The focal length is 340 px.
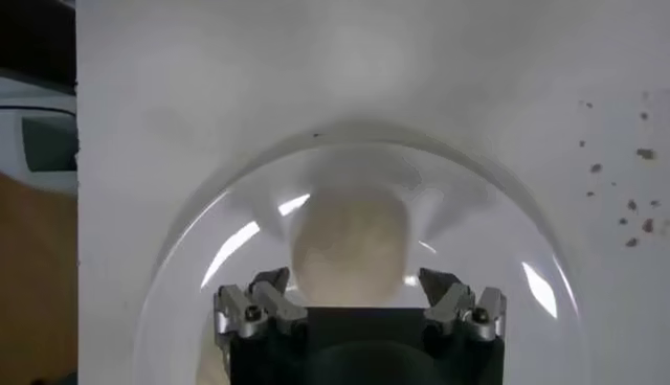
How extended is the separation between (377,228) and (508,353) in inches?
5.36

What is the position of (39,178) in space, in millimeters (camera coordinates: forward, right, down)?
(770, -679, -35)

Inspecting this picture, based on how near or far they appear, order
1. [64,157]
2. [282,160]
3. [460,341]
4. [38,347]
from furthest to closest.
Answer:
[38,347] → [64,157] → [282,160] → [460,341]

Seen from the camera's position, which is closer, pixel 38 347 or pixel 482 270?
pixel 482 270

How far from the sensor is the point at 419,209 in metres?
0.255

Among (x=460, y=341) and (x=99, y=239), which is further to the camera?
(x=99, y=239)

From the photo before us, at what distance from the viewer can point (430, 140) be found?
264 millimetres

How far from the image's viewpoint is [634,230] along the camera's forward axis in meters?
0.263

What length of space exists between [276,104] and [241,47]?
0.173 ft

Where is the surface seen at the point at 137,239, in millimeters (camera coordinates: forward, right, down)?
(261, -154, 35)

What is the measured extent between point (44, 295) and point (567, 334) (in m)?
1.311

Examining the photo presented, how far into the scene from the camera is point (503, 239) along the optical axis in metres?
0.255

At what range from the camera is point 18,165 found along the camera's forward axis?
759mm

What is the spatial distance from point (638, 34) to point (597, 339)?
0.238 metres

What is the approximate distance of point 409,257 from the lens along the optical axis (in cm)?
25.8

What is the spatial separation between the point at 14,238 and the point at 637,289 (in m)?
1.417

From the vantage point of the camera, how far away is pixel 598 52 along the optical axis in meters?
0.264

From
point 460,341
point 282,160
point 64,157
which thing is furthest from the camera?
point 64,157

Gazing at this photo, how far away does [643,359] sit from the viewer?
260 mm

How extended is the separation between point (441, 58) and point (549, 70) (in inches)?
3.32

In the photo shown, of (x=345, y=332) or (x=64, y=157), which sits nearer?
(x=345, y=332)

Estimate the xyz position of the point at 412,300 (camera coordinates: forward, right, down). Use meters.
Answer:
(0.258, 0.056, 0.080)

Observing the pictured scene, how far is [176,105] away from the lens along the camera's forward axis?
0.869 ft
